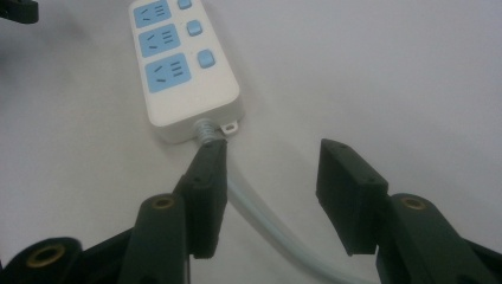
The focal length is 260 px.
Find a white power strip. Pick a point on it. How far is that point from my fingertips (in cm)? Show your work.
Where the fingertips would meet: pixel (270, 156), depth ≈ 11.2 cm
White power strip: pixel (191, 85), depth ≈ 19.7 cm
Ahead = object depth − fingertip depth = 19.7 − 11.2 = 8.5 cm
Right of the fingertips ≈ -5.4 cm
Down from the fingertips ≈ -5.0 cm
Distance = √(ahead² + right² + down²) = √(8.5² + (-5.4)² + (-5.0)²) = 11.2 cm
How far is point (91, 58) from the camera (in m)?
0.27
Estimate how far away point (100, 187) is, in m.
0.20
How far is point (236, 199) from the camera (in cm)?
18.1
